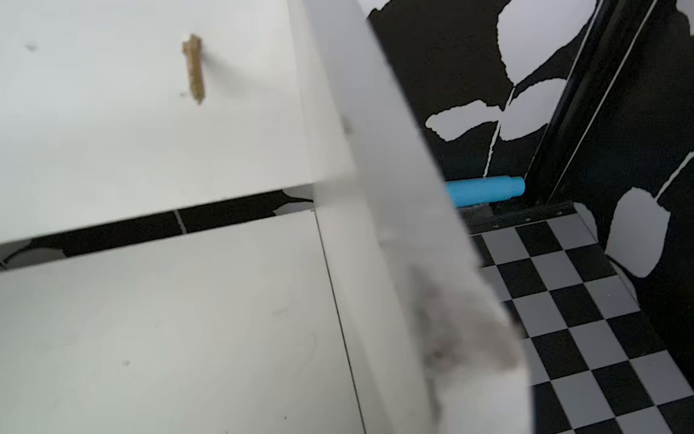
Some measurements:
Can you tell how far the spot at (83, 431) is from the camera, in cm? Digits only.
15.1

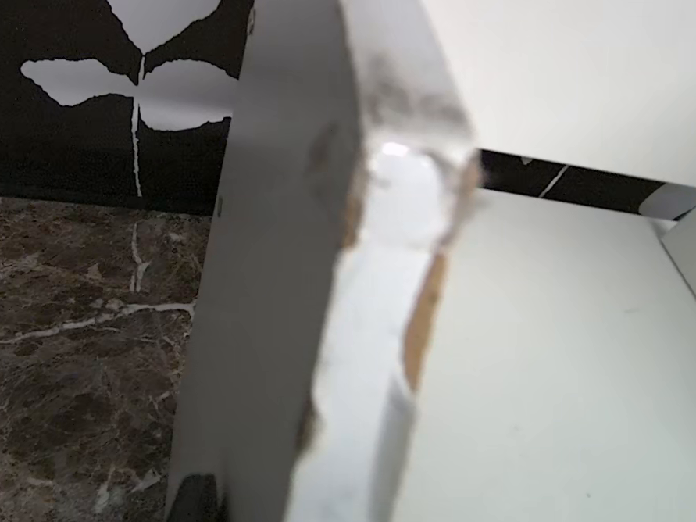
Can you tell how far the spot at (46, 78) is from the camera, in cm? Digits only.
38.8

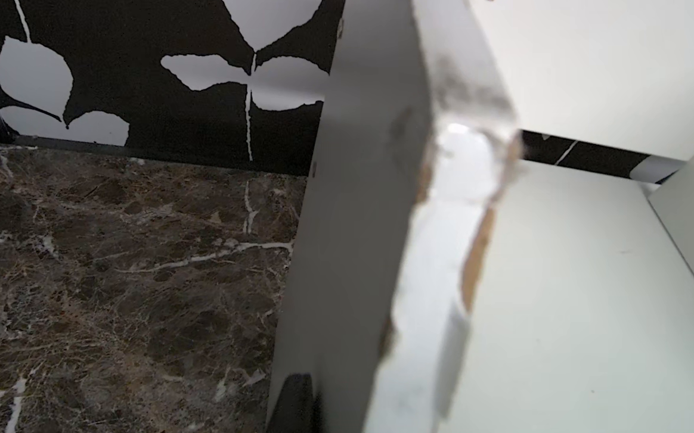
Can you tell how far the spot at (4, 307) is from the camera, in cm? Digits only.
36.0

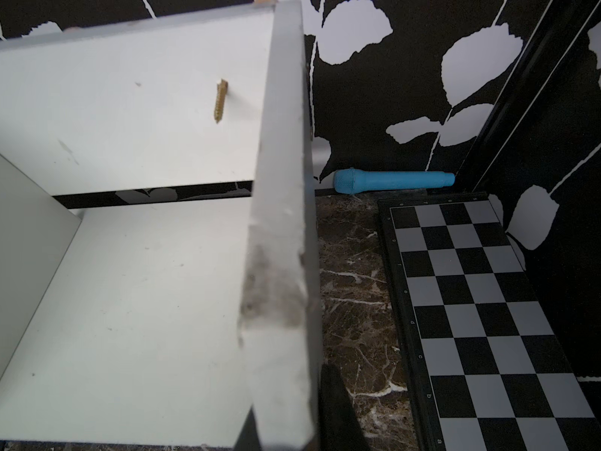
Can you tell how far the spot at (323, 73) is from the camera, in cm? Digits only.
35.4

